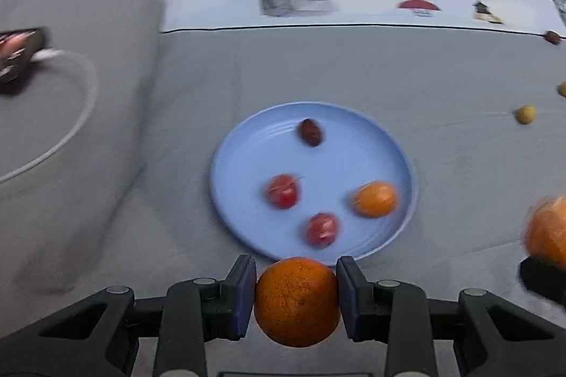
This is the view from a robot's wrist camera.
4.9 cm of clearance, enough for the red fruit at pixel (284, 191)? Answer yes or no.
yes
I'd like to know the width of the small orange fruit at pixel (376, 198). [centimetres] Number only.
4.3
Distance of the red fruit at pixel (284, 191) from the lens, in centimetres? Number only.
36.9
